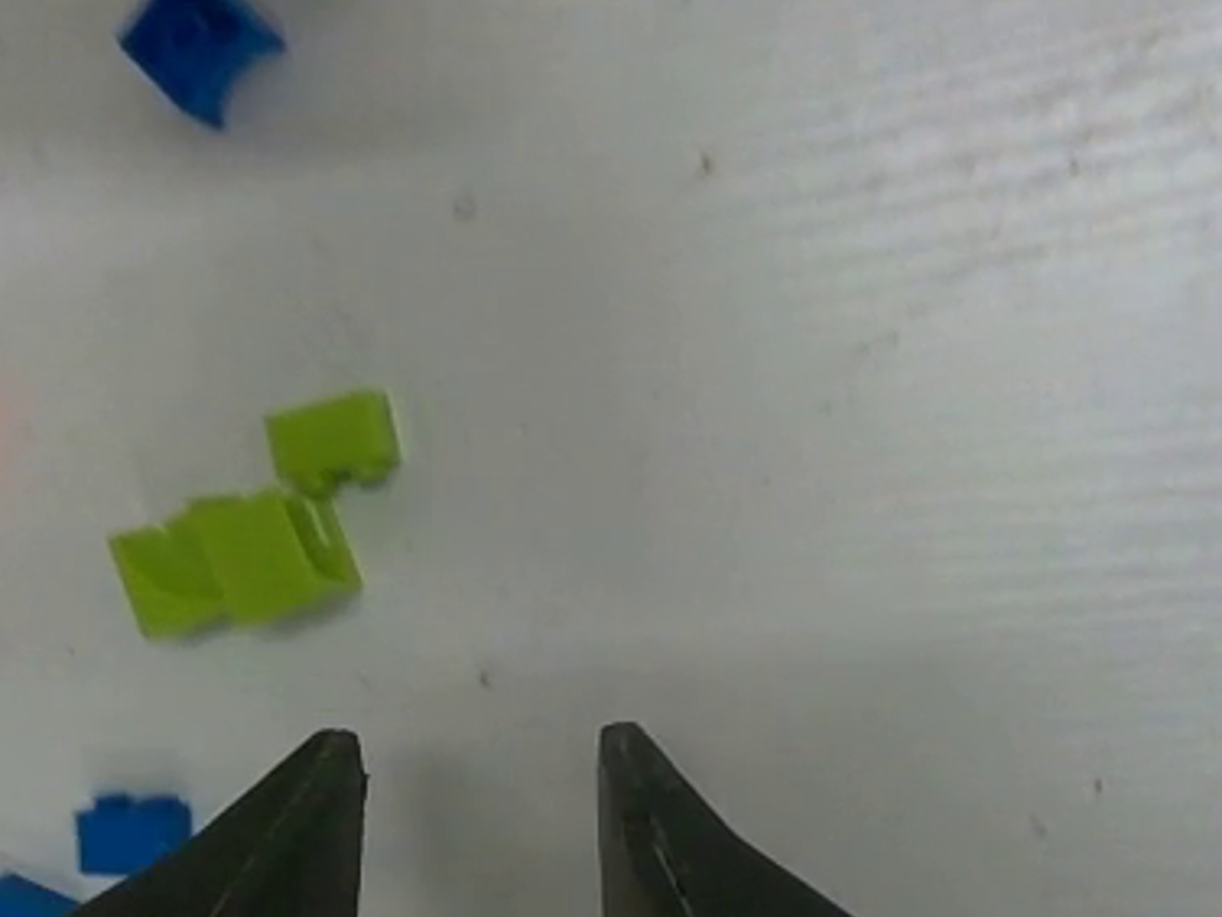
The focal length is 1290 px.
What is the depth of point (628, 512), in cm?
17.1
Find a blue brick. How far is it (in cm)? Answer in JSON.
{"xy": [196, 34], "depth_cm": 17.4}
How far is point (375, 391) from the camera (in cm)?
17.4
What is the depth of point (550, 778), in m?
0.18
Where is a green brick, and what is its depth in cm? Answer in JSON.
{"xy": [339, 440], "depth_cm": 17.4}
